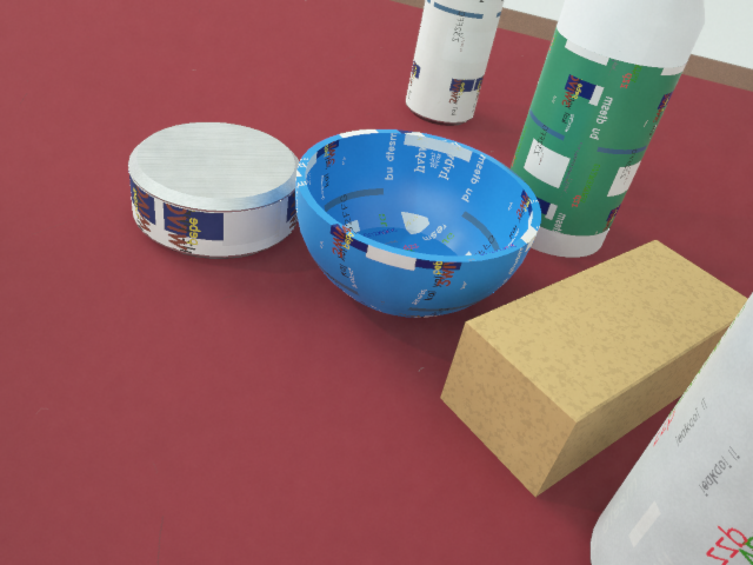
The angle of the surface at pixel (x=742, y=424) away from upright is 0°.
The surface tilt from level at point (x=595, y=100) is 90°.
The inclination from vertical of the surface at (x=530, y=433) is 0°.
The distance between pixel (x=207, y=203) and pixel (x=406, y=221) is 0.108 m.
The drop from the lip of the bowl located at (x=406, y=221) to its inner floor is 0.046 m.
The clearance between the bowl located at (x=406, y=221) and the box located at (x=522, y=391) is 0.015 m.
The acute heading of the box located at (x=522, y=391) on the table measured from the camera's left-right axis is 37°.
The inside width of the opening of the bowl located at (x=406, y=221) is 0.104 m.
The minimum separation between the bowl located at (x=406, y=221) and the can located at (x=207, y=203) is 0.008 m.
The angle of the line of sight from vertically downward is 52°.
